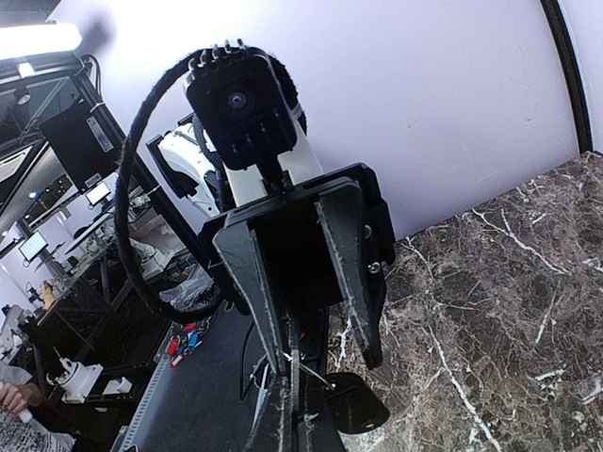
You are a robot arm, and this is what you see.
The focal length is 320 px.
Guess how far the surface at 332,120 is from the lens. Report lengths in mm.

Roughly 635 mm from the viewpoint.

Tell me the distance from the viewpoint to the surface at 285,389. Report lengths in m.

It's 0.081 m away.

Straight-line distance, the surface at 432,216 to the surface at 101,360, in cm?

They're about 321.8 cm apart.

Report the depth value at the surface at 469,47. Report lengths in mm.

Approximately 523 mm.

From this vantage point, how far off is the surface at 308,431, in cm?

Estimated at 6.4 cm.

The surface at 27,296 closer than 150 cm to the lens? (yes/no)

no

